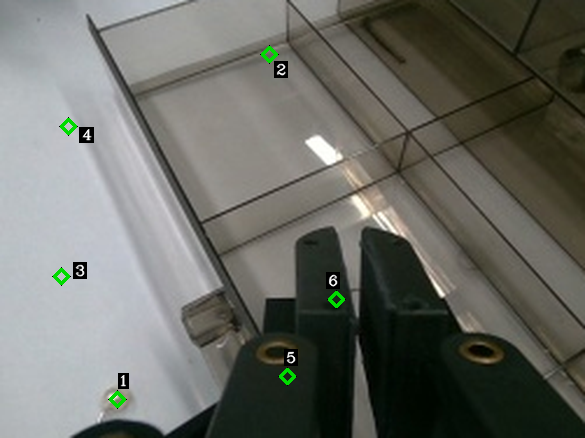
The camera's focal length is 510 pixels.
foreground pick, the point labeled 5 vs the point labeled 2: the point labeled 5
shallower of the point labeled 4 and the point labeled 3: the point labeled 3
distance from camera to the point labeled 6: 7.5 centimetres
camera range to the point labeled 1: 12.1 centimetres
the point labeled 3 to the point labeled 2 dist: 10.9 centimetres
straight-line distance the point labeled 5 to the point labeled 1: 7.6 centimetres
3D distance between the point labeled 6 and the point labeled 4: 13.4 centimetres
